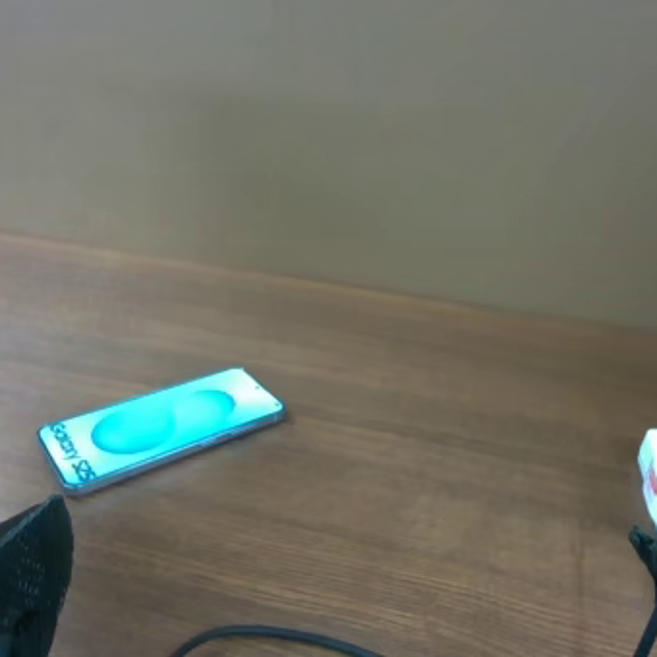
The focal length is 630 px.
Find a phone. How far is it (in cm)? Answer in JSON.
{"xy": [103, 445], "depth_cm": 37.8}
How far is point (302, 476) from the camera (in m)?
0.379
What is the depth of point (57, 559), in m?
0.091
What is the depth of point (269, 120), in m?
0.606
